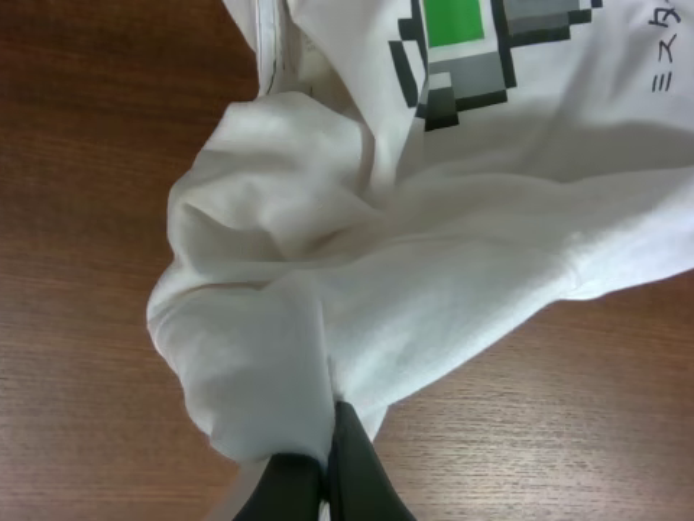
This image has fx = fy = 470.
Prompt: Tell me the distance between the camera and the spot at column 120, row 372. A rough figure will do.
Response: ~21 cm

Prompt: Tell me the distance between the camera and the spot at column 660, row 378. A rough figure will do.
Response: ~27 cm

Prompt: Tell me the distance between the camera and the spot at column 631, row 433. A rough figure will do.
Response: ~27 cm

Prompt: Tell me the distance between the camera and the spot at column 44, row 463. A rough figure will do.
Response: ~21 cm

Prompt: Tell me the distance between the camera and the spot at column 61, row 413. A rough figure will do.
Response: ~21 cm

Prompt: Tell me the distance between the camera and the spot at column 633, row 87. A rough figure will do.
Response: ~23 cm

